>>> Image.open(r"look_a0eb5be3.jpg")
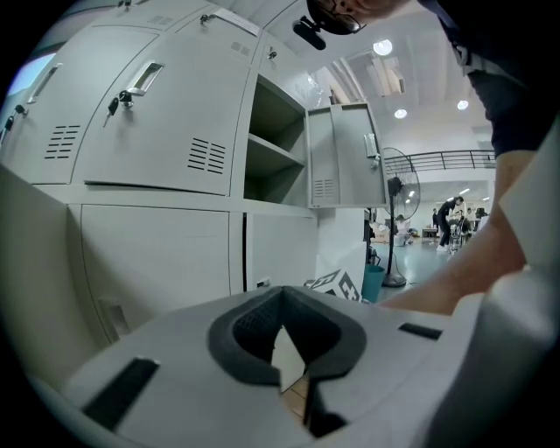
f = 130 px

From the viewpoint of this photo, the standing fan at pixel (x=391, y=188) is 116 cm away.
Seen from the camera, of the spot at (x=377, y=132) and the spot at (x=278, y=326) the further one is the spot at (x=377, y=132).
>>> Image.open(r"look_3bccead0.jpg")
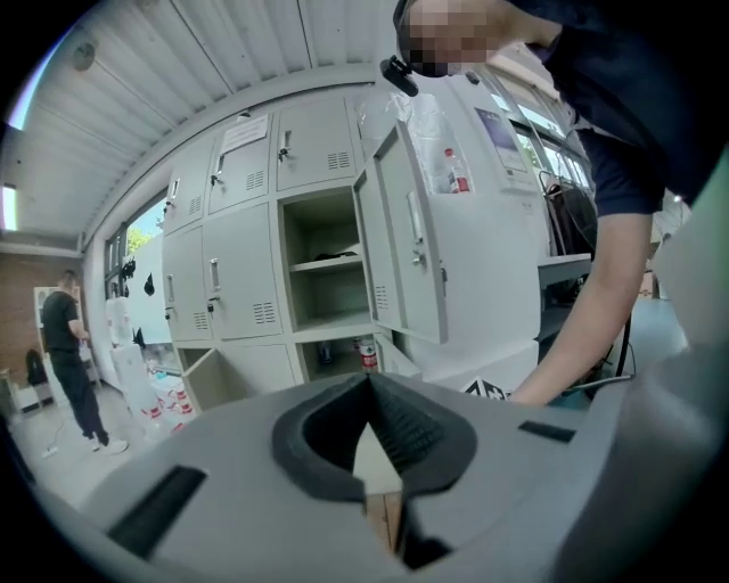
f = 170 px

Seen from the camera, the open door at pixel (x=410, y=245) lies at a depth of 30 cm.
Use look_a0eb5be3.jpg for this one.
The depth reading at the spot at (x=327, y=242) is 46 cm.
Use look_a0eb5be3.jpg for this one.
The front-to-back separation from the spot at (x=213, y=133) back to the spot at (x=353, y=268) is 36 cm.
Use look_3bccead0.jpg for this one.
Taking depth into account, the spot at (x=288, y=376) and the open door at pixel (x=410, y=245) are 51 cm apart.
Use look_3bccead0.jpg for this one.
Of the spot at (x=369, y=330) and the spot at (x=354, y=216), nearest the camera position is the spot at (x=369, y=330).
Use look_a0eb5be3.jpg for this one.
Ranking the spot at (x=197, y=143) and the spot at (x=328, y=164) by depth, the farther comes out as the spot at (x=328, y=164).
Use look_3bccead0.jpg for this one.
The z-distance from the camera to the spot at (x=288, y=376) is 48 cm.
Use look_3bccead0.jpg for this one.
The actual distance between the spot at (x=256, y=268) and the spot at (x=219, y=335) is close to 27 cm.
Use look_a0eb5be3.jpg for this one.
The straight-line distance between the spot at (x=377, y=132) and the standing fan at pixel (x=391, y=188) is 120 cm.
